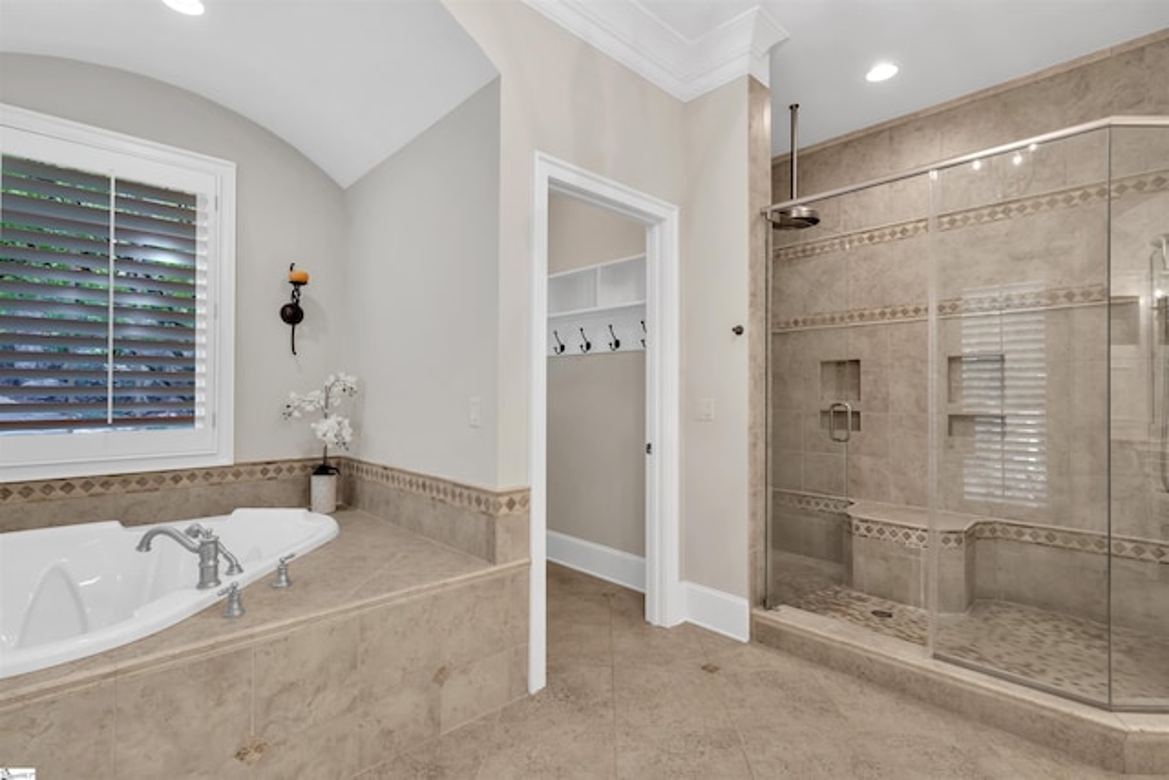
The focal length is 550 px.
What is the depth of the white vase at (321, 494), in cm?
289.3
